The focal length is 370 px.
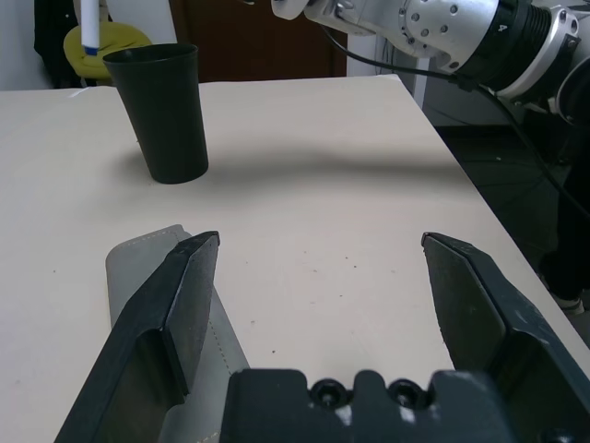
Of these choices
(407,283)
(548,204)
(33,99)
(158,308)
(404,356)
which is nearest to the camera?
(158,308)

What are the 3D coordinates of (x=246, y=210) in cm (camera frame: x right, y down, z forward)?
(-4.2, -1.1, 31.6)

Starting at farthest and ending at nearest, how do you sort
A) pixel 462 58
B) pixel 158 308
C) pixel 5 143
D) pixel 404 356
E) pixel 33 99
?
pixel 33 99 > pixel 5 143 > pixel 462 58 > pixel 404 356 > pixel 158 308

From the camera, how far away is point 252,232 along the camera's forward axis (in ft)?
0.95

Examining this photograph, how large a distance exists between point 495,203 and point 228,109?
4.623 ft

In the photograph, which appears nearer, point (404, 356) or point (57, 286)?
point (404, 356)

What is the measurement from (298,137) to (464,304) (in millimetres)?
373

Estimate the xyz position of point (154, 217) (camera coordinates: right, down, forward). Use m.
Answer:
(-0.122, -0.005, 0.315)

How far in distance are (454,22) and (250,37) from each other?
1555mm

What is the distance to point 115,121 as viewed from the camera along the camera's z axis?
0.53 metres

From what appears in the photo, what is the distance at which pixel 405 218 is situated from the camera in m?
0.30

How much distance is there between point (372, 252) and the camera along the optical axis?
10.35 inches

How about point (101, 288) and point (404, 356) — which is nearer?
point (404, 356)

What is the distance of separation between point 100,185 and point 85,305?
0.17m

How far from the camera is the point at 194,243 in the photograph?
0.11 meters

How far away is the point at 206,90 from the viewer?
641mm

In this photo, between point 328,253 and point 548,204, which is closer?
point 328,253

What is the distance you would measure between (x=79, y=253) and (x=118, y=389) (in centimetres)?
25.1

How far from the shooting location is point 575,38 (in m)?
0.27

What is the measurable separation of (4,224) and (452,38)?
0.41 meters

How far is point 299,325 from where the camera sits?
0.21m

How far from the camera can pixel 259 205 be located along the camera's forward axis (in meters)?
0.32

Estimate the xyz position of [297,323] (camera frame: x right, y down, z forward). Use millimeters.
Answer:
(1, 59, 215)
